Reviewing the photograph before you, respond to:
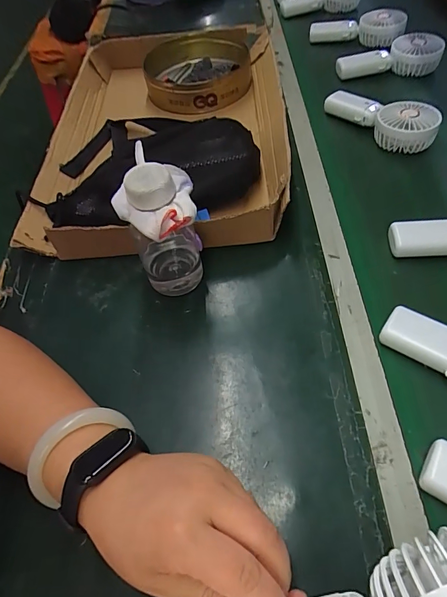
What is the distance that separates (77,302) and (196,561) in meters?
0.33

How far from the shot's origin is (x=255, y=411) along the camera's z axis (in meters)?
0.36

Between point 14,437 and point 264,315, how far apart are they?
25.4cm

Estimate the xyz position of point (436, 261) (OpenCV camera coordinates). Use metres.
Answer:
(0.255, -0.045, 0.456)

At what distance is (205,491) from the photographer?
0.693ft

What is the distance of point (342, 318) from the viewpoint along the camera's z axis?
408 millimetres

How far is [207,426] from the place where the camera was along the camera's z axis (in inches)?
13.95

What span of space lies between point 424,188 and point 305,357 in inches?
14.29

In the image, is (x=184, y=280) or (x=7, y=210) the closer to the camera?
(x=184, y=280)

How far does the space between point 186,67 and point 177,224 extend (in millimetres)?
523

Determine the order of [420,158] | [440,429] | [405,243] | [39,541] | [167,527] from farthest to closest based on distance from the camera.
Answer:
[420,158] → [405,243] → [440,429] → [39,541] → [167,527]

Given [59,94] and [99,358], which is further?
[59,94]

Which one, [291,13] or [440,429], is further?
[291,13]

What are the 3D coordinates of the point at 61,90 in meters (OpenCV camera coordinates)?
(-0.503, -0.644, 1.177)

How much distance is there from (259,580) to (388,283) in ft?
1.20

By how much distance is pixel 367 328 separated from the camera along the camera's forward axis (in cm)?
40.3

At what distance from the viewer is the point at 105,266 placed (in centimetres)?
47.1

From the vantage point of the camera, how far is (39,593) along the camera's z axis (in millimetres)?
286

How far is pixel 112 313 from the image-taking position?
16.92 inches

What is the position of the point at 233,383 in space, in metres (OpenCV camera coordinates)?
(0.010, 0.083, 0.373)

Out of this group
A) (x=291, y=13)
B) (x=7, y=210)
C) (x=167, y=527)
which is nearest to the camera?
(x=167, y=527)

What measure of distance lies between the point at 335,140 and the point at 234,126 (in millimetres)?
205

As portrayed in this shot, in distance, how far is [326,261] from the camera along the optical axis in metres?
0.45
